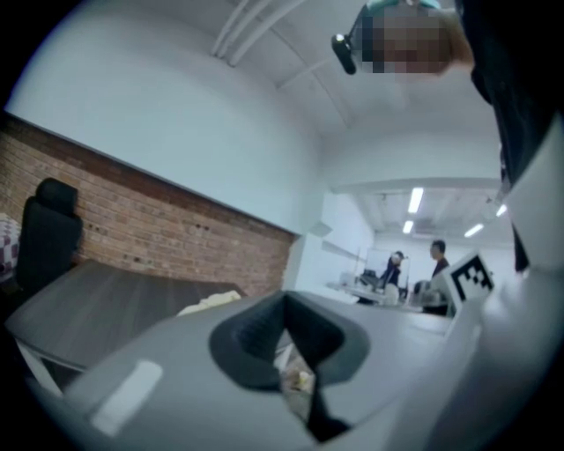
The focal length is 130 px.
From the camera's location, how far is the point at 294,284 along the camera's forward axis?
1.506m

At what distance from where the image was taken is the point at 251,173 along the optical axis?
1.088 meters

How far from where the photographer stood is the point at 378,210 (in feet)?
12.602

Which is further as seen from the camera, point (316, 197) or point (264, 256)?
point (316, 197)

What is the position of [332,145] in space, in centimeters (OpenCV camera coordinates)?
(76.7, -126.6, 181.1)

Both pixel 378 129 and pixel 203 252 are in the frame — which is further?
pixel 378 129

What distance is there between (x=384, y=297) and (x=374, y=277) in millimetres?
1252

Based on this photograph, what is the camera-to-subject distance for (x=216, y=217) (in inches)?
40.35

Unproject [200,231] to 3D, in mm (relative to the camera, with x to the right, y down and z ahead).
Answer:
(-650, 37, 937)

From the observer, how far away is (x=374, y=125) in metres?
1.380

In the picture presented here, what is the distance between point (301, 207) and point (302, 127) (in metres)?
1.142

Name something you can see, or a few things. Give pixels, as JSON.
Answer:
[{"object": "cloth", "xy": [211, 302]}]

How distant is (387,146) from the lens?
47.93 inches

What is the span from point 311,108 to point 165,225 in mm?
2195

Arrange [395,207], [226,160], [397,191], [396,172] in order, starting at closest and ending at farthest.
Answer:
[226,160]
[396,172]
[397,191]
[395,207]

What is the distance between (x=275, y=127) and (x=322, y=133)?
106.1 centimetres

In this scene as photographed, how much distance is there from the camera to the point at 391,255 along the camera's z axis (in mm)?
1952

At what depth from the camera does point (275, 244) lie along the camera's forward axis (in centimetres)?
150.1
